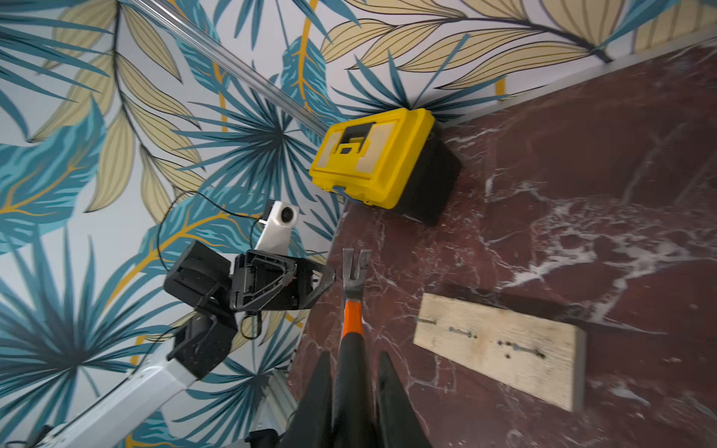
1. Find how much deeper the point at <283, 167> is than the point at <81, 341> in this image.
(A) 252 mm
(B) 24 mm
(C) 53 mm
(D) 116 mm
(A)
2. Which has the lower depth value, the point at <456, 296> or the point at <469, 327>?
(A) the point at <456, 296>
(B) the point at <469, 327>
(B)
3. is the point at <339, 94> more distant from the lens than the point at <530, 223>
(A) Yes
(B) No
(A)
